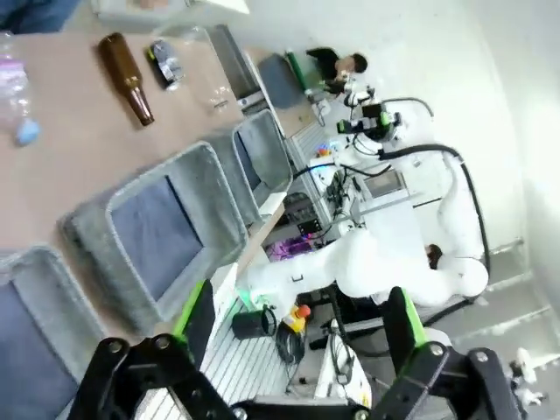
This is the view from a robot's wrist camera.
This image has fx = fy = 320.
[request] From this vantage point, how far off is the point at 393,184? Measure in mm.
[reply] Approx. 2704 millimetres.
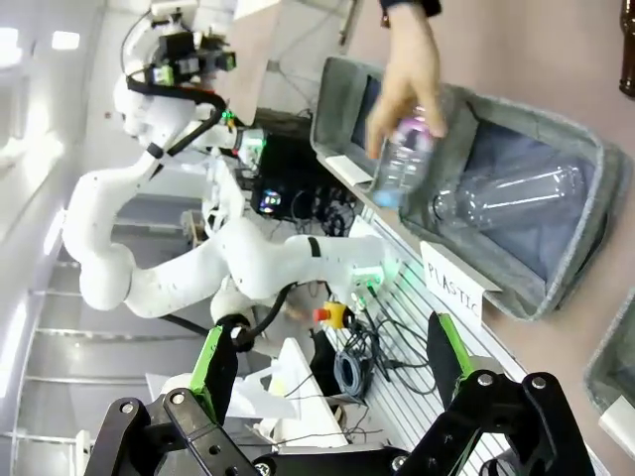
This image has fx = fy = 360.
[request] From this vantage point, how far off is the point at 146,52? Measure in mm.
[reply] Approx. 517 millimetres.
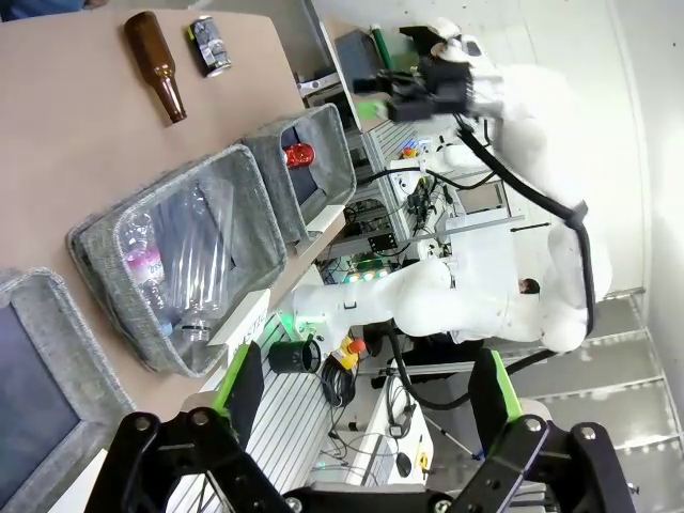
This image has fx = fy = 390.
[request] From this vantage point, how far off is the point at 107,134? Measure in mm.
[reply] Approx. 450 millimetres.
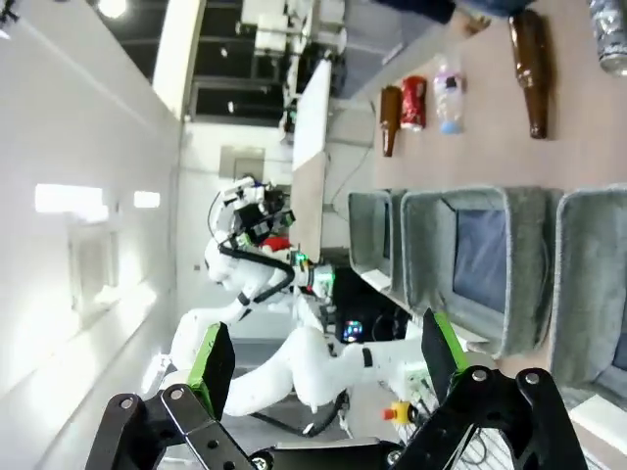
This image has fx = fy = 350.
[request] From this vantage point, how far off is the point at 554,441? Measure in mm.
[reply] Approx. 66 millimetres.
